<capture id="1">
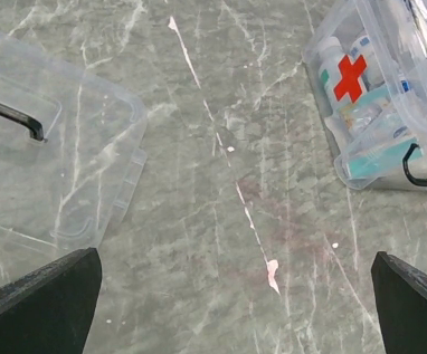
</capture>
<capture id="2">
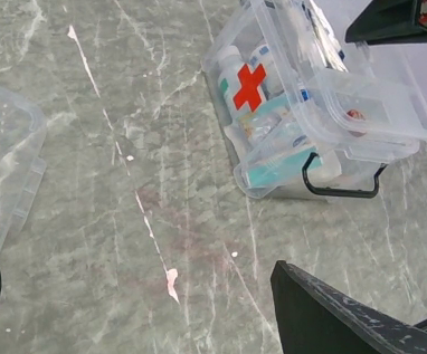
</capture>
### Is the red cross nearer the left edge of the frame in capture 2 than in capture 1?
Yes

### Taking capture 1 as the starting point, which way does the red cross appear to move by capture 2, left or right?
Left

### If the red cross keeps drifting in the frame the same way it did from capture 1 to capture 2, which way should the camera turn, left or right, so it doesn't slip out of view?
Left

